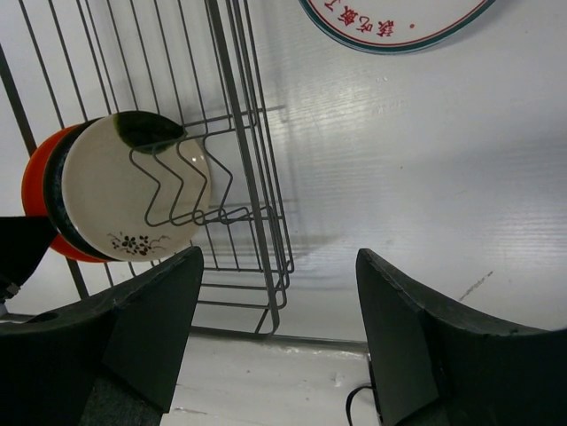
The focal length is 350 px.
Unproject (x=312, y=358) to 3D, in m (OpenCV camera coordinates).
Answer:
(0.025, 0.179, 0.422)

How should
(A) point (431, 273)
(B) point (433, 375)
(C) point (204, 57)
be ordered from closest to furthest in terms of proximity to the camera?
(B) point (433, 375) → (A) point (431, 273) → (C) point (204, 57)

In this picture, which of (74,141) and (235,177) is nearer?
(74,141)

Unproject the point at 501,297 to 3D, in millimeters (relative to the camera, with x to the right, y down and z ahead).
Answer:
(193, 80, 315)

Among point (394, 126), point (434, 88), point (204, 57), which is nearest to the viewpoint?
point (434, 88)

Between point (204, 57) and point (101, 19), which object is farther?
point (101, 19)

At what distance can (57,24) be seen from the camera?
426mm

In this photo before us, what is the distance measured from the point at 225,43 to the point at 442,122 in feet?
0.72

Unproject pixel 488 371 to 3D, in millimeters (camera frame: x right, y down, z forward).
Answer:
(29, 24, 51)

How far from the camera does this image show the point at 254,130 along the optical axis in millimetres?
363

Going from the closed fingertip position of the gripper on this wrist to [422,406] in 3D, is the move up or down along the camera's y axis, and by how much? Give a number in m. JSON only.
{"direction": "down", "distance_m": 0.023}

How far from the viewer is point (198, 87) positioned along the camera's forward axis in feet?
1.22

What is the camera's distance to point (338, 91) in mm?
319

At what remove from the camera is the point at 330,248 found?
37.1 centimetres

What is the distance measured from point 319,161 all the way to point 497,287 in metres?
0.20

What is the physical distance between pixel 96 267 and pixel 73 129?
29.5 centimetres

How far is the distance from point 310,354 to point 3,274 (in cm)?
31.7

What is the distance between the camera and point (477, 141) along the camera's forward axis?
0.29 m

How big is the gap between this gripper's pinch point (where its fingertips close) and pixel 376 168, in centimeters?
20.5

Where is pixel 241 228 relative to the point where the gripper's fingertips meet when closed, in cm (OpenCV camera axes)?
(-5.3, 0.2, 25.9)

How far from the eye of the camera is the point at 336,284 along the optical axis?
0.38 metres

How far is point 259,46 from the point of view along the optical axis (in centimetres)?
33.5

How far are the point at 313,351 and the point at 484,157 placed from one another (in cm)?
28.5

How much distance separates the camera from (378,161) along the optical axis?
1.061 ft

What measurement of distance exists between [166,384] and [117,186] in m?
0.27

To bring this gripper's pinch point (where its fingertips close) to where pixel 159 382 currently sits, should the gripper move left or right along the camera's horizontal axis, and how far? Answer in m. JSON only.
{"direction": "left", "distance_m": 0.033}

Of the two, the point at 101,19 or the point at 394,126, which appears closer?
the point at 394,126
